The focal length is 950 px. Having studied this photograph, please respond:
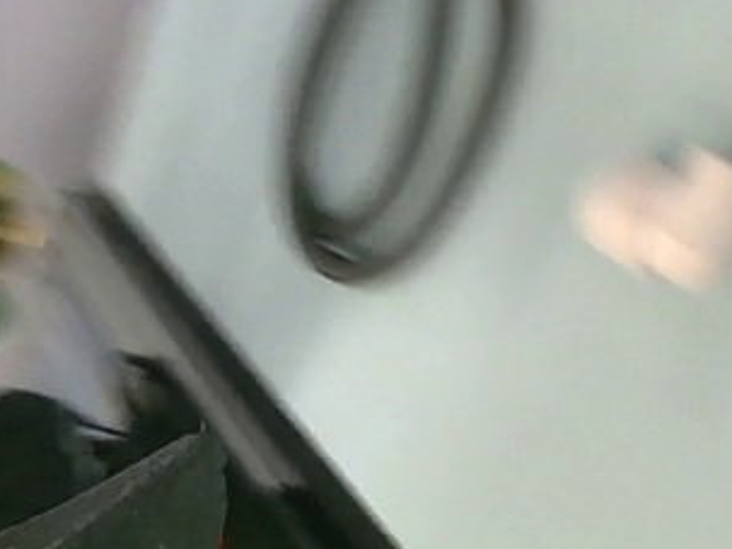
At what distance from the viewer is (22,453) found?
0.487 meters

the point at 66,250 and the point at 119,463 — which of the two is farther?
the point at 66,250

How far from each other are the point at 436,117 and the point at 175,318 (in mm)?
261

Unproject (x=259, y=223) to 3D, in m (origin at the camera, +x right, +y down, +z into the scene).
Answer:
(-0.060, -0.029, 0.567)

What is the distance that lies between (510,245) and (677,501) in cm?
13.4

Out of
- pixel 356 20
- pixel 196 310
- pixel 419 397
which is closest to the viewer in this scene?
pixel 419 397

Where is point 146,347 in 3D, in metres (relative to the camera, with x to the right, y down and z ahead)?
(-0.144, 0.049, 0.652)

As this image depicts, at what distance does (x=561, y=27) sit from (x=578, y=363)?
143 mm

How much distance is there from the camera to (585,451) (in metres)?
0.368

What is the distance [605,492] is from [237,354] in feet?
0.911

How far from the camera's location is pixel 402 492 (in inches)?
17.78

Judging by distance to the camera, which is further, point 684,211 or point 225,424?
point 225,424

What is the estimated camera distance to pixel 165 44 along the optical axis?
0.677 metres

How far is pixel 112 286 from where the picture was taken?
70.1cm

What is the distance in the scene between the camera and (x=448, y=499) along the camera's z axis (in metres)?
0.426

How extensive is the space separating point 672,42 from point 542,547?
209 millimetres

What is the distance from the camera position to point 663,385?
0.344 m

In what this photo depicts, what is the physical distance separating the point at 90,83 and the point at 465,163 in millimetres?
424

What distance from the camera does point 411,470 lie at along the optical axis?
44.7cm

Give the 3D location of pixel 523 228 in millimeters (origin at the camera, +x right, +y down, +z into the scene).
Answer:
(68, -20, 407)

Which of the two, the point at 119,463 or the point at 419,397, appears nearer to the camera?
the point at 419,397

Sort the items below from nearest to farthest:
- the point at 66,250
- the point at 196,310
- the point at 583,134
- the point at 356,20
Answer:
1. the point at 583,134
2. the point at 356,20
3. the point at 196,310
4. the point at 66,250

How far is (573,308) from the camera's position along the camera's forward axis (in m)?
0.381
